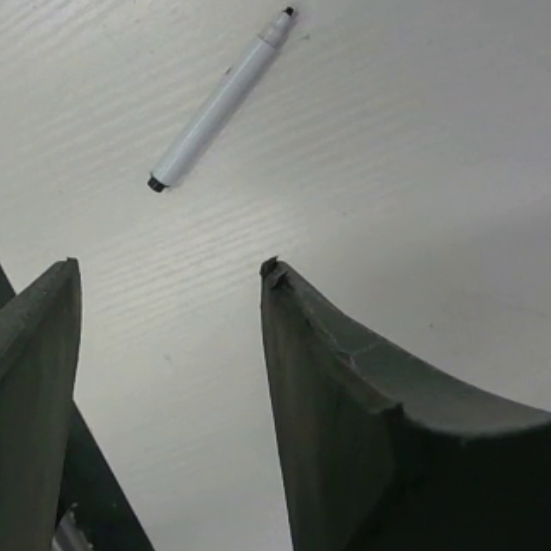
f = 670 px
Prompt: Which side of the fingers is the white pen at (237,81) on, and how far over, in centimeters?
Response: 2.4 to the right

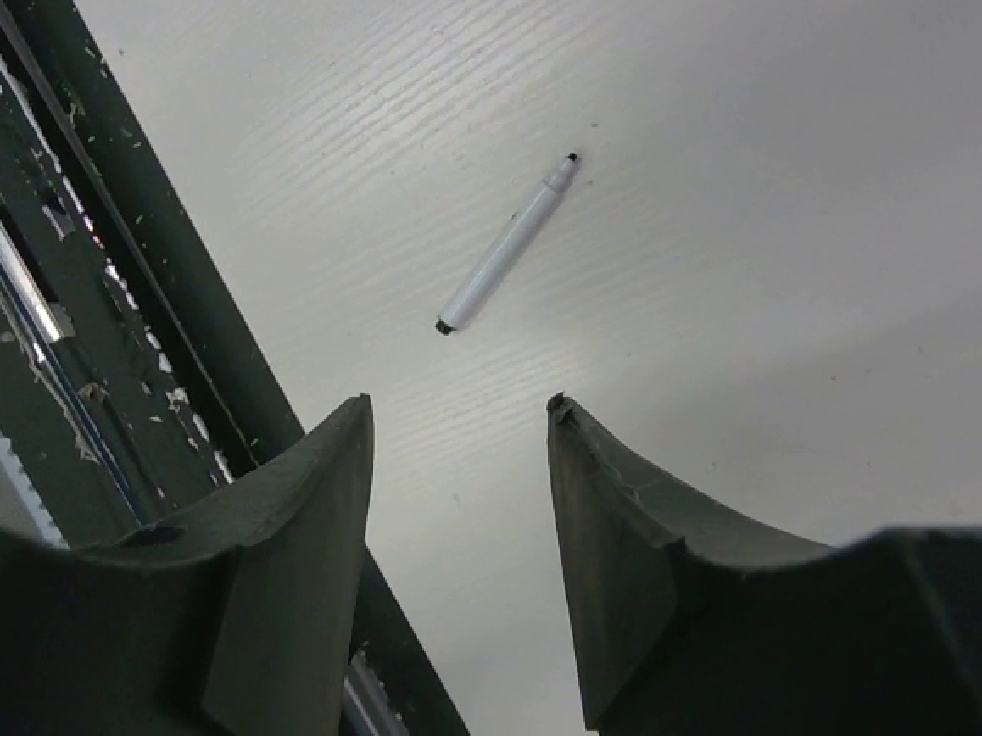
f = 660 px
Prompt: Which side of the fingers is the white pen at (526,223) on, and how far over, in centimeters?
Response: 2.5 to the right

